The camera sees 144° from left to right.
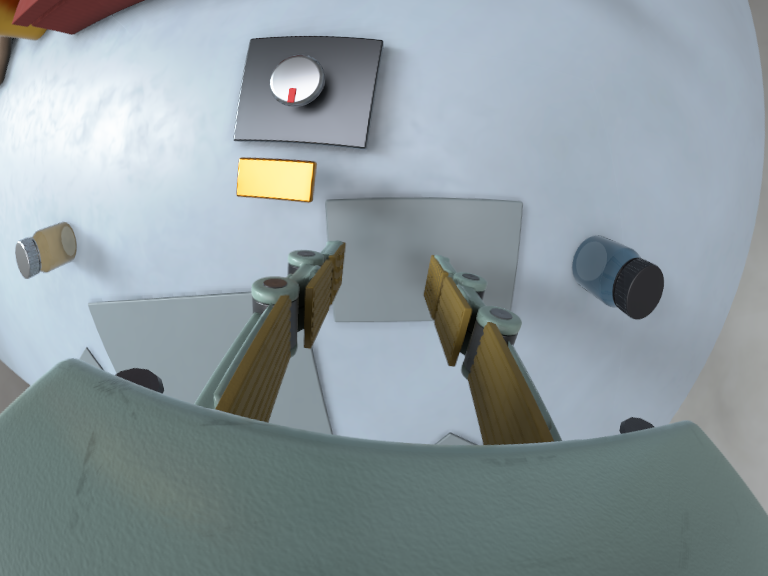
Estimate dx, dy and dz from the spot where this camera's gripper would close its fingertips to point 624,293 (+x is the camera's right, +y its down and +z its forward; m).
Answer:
(0.197, 0.010, -0.002)

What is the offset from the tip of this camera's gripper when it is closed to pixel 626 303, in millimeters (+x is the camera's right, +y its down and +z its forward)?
(199, 18, -3)

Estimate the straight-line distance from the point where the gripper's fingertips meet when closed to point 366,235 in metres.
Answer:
0.080

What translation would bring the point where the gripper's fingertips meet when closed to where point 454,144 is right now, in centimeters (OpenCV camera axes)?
(6.0, -11.9, 4.1)

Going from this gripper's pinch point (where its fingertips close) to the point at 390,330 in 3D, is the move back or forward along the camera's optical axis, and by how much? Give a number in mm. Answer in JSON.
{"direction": "forward", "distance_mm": 108}

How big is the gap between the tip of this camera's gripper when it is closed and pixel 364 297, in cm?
9.2

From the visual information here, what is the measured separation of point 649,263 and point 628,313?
46 millimetres

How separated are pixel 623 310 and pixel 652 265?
0.155 ft

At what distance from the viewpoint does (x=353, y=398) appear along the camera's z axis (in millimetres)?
343

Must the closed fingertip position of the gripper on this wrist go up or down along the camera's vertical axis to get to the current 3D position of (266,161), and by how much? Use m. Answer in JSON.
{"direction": "up", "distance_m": 0.085}

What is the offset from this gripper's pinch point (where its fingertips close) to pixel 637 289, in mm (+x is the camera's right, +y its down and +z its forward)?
(208, 6, -8)

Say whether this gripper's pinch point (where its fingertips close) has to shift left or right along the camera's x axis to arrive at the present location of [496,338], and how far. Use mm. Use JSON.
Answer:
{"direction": "right", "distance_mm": 42}

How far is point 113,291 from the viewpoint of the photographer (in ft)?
0.974

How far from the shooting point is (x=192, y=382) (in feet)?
1.110

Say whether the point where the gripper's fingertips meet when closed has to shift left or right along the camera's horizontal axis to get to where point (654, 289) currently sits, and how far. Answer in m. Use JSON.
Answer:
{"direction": "right", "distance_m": 0.233}

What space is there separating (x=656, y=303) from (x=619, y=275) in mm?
50

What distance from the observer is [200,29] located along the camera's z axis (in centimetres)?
18.9

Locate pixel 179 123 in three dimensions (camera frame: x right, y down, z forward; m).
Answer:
(-0.205, -0.165, 0.228)

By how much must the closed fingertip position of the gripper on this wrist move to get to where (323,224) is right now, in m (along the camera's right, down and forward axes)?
(-0.056, -0.052, 0.069)

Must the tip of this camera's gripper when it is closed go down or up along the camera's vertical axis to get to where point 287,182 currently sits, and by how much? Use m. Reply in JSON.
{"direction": "up", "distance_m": 0.069}
